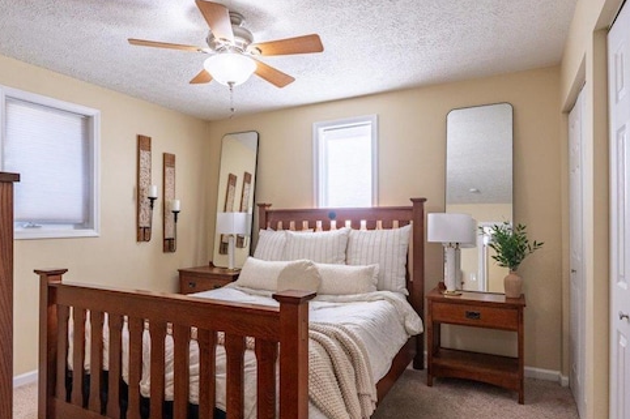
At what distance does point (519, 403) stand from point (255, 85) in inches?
126

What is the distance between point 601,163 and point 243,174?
3.43 metres

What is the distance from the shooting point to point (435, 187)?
362 centimetres

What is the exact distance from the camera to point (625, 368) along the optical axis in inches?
59.7

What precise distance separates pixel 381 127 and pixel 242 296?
205cm

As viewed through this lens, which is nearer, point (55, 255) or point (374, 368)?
point (374, 368)

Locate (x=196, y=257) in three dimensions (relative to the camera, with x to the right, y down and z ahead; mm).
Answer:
(-1398, 571, 4681)

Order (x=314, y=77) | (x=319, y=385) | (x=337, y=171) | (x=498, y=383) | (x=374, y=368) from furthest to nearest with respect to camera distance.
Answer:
1. (x=337, y=171)
2. (x=314, y=77)
3. (x=498, y=383)
4. (x=374, y=368)
5. (x=319, y=385)

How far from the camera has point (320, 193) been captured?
13.6 feet

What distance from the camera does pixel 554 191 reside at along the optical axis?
10.5 ft

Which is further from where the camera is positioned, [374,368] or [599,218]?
[374,368]

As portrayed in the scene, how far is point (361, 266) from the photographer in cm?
323

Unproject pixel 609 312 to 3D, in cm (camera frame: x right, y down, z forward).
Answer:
(125, 44, 173)

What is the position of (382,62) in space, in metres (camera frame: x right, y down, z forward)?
(0.51, -1.13, 3.10)

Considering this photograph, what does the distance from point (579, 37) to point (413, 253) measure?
1911 mm

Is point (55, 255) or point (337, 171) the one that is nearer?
point (55, 255)

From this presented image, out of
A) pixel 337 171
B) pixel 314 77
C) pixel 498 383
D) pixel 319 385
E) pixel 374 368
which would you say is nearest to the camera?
pixel 319 385

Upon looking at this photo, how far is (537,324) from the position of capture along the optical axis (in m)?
3.21

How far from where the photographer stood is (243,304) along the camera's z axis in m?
1.68

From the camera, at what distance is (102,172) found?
3.63 m

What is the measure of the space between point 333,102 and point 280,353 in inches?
119

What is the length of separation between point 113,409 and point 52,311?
677 millimetres

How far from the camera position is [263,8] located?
7.57ft
